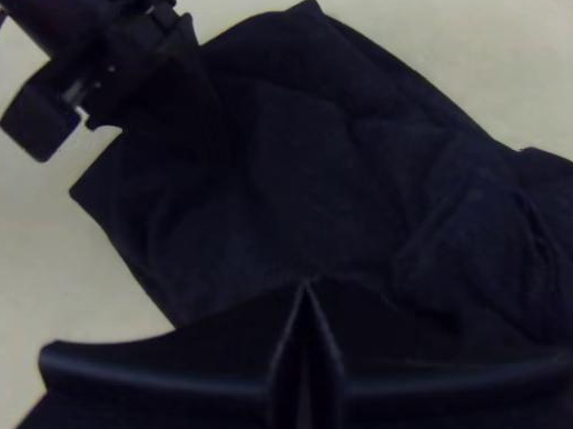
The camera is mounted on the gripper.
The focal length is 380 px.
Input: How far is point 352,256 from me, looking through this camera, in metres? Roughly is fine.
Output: Point 352,256 sits about 0.16 metres away.
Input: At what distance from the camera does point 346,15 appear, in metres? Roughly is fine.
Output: The camera is 0.23 metres from point 346,15.
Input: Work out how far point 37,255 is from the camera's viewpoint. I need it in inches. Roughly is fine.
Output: Roughly 9 inches from the viewpoint.
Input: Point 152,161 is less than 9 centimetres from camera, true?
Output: nope
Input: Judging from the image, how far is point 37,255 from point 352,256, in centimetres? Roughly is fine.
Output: It comes to 22 centimetres.
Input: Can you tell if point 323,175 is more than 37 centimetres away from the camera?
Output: nope
